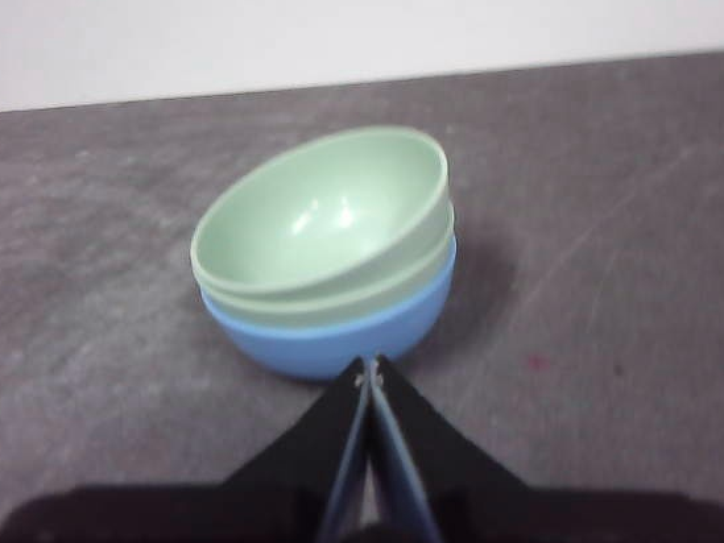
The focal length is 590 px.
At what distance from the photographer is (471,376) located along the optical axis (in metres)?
0.30

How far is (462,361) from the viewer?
1.024 ft

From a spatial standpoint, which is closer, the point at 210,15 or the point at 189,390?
the point at 189,390

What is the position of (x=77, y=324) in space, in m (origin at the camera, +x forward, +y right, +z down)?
(0.396, -0.187, 0.035)

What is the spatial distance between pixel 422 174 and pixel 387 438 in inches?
9.04

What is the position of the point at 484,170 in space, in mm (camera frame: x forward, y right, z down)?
(493, 102, -84)

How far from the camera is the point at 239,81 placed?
79.9 cm

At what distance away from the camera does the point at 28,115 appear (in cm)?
87.9

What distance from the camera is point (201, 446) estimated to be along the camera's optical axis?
11.50 inches

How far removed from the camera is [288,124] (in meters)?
0.67

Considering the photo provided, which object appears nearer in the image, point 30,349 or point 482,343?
point 482,343

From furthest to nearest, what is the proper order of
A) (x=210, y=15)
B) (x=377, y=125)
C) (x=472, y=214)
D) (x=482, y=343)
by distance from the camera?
(x=210, y=15)
(x=377, y=125)
(x=472, y=214)
(x=482, y=343)

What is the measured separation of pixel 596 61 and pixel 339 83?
0.32 meters

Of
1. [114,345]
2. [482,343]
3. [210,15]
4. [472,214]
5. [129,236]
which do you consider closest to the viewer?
[482,343]

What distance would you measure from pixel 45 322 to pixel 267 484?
0.38 m

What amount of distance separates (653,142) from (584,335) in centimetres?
25.2

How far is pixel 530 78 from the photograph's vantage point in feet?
2.20

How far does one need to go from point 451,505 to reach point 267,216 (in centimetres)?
32.3

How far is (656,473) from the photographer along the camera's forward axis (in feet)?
0.79

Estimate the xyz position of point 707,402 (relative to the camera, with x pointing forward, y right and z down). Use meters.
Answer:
(0.265, 0.154, 0.058)

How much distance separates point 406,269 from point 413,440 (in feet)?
0.57

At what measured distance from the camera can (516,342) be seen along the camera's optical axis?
0.32 m

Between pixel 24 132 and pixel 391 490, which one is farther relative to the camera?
pixel 24 132
